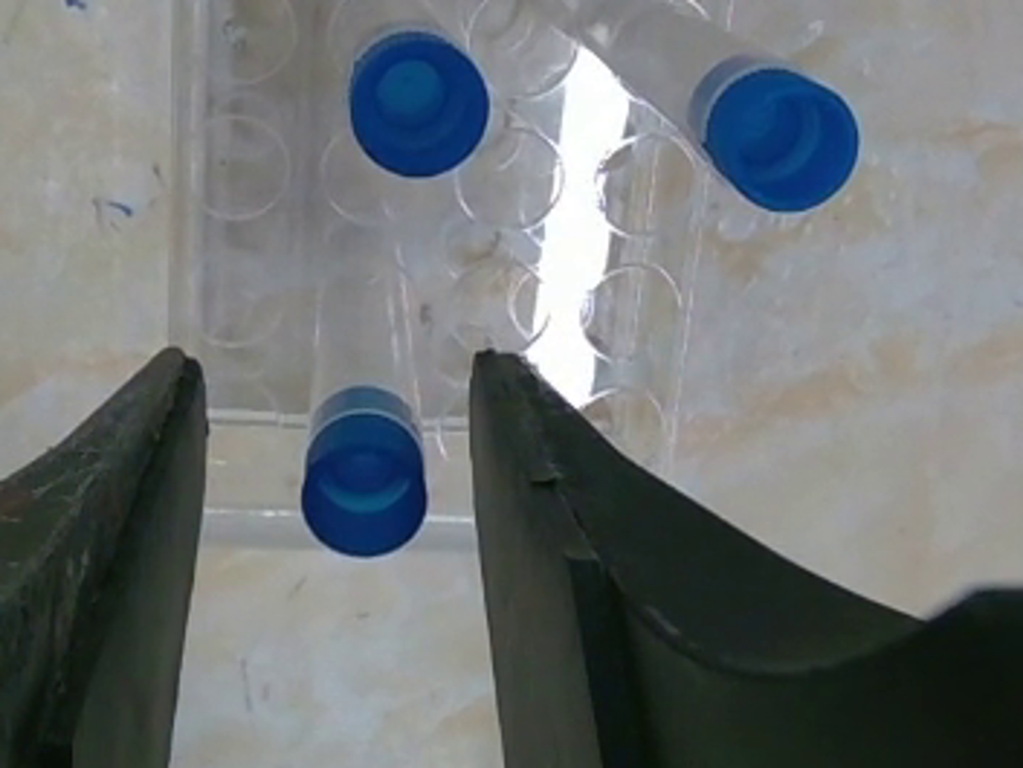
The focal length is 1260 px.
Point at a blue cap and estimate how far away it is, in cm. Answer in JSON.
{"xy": [415, 76], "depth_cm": 11.4}
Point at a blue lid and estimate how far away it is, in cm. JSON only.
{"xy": [781, 134], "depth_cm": 12.0}
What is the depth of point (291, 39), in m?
0.199
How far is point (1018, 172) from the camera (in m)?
0.212
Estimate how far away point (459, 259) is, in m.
0.211
